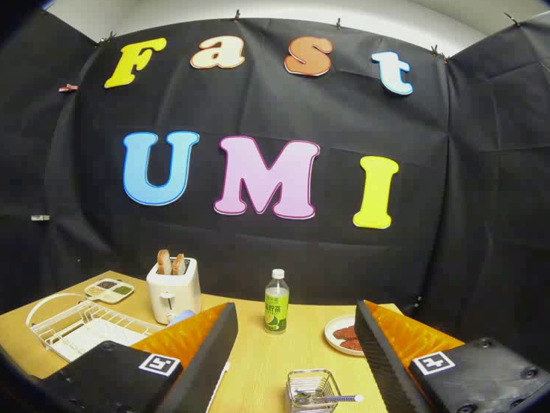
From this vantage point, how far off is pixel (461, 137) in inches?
30.0 in
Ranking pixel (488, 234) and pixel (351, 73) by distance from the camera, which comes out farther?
pixel (351, 73)
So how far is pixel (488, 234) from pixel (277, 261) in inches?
30.5 in
